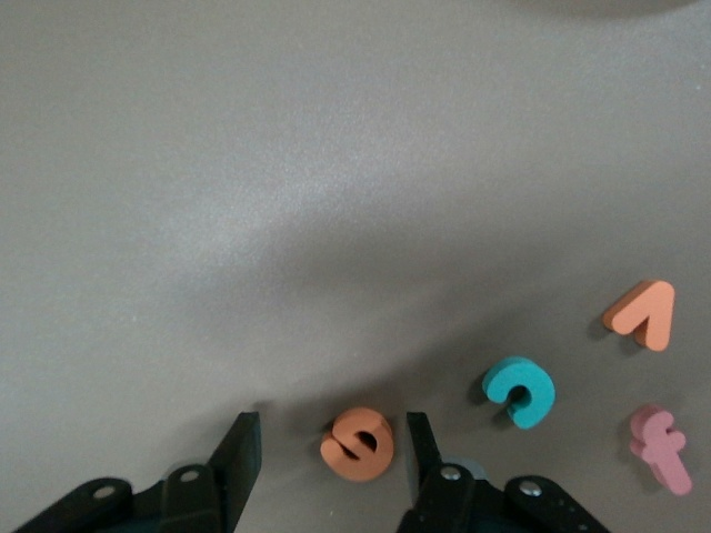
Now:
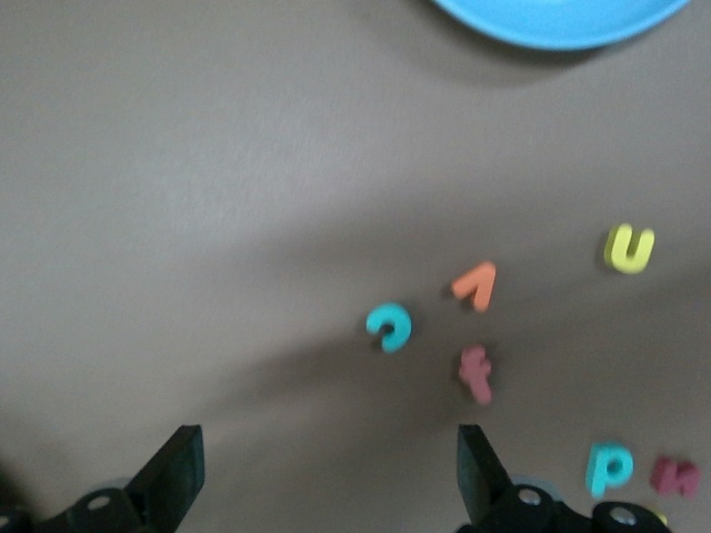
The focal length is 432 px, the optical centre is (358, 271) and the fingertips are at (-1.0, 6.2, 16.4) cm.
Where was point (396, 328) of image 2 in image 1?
[532, 393]
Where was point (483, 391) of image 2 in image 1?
[677, 476]
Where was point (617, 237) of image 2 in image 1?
out of view
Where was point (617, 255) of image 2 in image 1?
out of view
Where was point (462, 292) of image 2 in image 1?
[626, 329]
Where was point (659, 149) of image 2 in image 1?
out of view
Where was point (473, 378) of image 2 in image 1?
[659, 457]
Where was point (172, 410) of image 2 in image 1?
out of view
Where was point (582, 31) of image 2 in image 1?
out of view
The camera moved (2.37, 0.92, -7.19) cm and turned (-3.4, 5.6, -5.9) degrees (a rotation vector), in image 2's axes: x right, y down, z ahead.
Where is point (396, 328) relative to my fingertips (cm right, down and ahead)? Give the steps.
In image 1: (532, 393)
Lens distortion: small
With the camera's turn undone = (532, 393) rotated by (3.4, -5.6, 5.9) degrees = (471, 377)
Shift in x = 471 - 396 = 75 px
Pixels from centre = 471 - 358 = 113 px
Depth = (focal length × move right - pixels from centre × move ahead) / shift = (432 × 2.37 - 113 × (-7.19)) / 75 = (1023.84 - (-812.47)) / 75 = 1836.31 / 75 = 24.5 cm
Right of the camera = (x - centre x) × depth / focal length = (396 - 358) × 24.5 / 432 = 2.2 cm
Down from the camera = (y - centre y) × depth / focal length = (328 - 271) × 24.5 / 432 = 3.2 cm
From the fingertips = (right, down, depth) - fingertips = (2.2, 3.2, 24.5) - (-1.0, 6.2, 16.4) = (3.2, -3.0, 8.1) cm
Would closing now pinch that exact spot? no
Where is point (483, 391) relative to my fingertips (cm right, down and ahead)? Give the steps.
In image 1: (677, 476)
Lens distortion: small
With the camera's turn undone = (677, 476) rotated by (3.4, -5.6, 5.9) degrees = (590, 461)
Shift in x = 590 - 483 = 107 px
Pixels from centre = 590 - 358 = 232 px
Depth = (focal length × move right - pixels from centre × move ahead) / shift = (432 × 2.37 - 232 × (-7.19)) / 107 = (1023.84 - (-1668.08)) / 107 = 2691.92 / 107 = 25.2 cm
Right of the camera = (x - centre x) × depth / focal length = (483 - 358) × 25.2 / 432 = 7.3 cm
Down from the camera = (y - centre y) × depth / focal length = (391 - 271) × 25.2 / 432 = 7.0 cm
From the fingertips = (right, down, depth) - fingertips = (7.3, 7.0, 25.2) - (-1.0, 6.2, 16.4) = (8.3, 0.8, 8.8) cm
Would closing now pinch that exact spot? no
